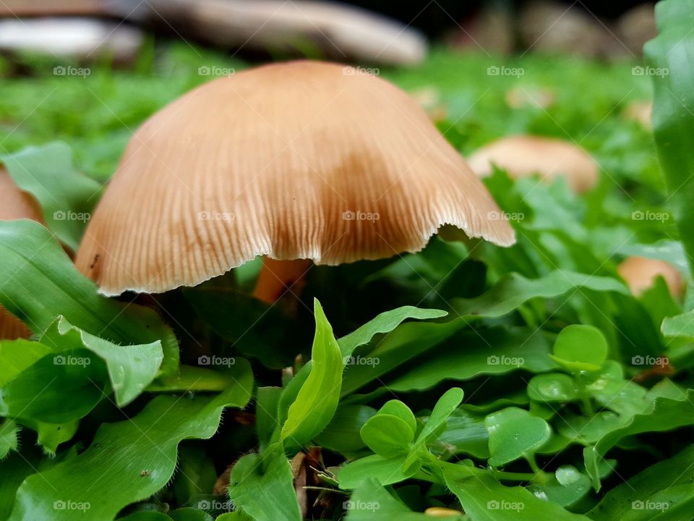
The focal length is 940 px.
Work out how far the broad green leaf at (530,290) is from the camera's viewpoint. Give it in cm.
11.1 cm.
